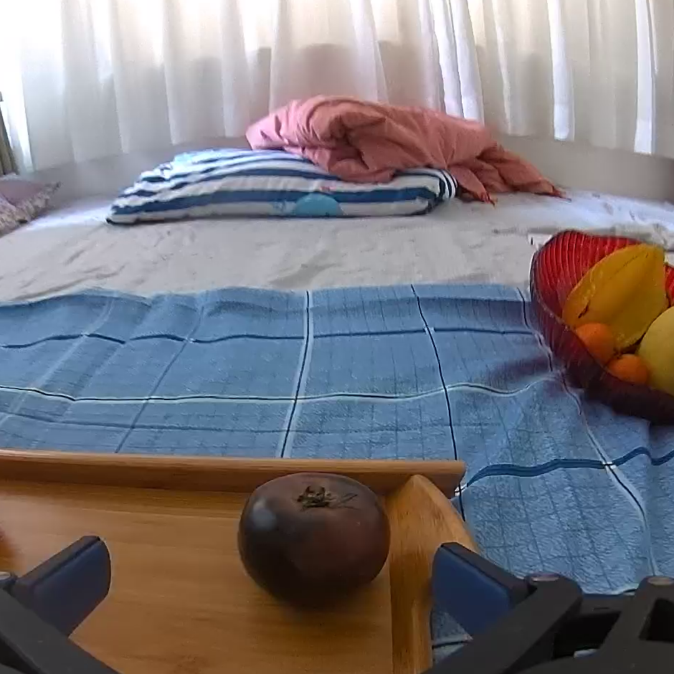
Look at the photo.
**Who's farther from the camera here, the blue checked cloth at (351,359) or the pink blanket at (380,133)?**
the pink blanket

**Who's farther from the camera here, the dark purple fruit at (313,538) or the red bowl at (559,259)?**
the red bowl

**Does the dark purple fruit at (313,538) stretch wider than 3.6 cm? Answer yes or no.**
Yes

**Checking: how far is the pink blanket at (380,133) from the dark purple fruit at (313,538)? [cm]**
About 92.9 cm.

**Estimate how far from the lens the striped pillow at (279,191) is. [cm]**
The camera is 95.6 cm from the striped pillow at (279,191).

